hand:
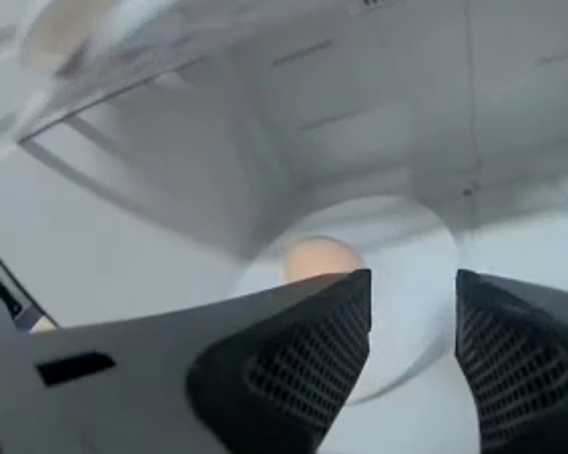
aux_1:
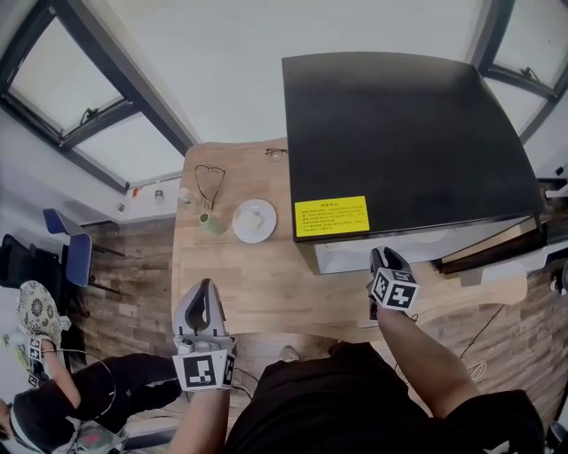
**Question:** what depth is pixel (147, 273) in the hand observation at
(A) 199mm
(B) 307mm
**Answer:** (A)

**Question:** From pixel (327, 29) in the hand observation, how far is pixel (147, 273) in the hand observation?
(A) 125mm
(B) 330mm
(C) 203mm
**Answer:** (C)

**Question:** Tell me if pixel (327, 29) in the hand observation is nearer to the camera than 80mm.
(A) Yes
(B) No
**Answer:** (B)

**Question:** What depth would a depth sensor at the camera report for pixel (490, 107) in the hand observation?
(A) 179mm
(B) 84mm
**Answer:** (A)

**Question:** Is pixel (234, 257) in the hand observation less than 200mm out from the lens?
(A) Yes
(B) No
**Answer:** (B)

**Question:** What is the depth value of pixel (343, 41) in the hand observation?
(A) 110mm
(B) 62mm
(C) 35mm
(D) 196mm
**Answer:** (D)

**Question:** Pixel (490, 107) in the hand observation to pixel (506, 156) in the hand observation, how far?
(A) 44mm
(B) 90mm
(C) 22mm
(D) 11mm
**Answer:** (A)

